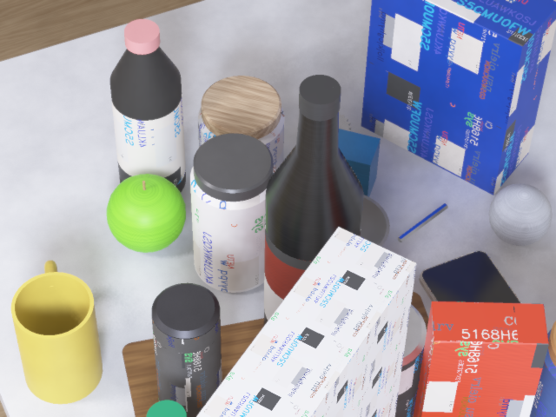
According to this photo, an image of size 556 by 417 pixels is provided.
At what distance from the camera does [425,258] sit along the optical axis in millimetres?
1341

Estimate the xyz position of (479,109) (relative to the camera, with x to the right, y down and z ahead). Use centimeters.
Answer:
(18.1, -8.9, 132.4)

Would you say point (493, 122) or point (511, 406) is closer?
point (511, 406)

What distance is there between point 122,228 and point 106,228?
6.1 cm

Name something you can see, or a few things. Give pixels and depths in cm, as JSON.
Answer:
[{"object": "can", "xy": [187, 345], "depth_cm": 112.8}]

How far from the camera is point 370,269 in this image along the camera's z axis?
3.129ft

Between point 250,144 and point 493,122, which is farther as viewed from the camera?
point 493,122

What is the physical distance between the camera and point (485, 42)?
1.27 meters

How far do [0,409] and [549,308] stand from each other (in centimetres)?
100.4

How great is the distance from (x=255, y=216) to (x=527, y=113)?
0.956 feet

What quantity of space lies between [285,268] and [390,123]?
30.0cm

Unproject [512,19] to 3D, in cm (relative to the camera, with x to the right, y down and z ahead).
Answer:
(20.1, -16.2, 126.3)

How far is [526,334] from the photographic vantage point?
1082 millimetres

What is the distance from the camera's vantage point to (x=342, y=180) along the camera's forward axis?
110.9cm

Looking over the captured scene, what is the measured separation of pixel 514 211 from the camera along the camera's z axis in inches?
51.68

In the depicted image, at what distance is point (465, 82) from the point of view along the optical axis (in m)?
1.31

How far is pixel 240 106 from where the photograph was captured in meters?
1.33

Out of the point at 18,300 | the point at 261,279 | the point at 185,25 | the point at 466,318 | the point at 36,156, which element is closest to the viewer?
the point at 466,318
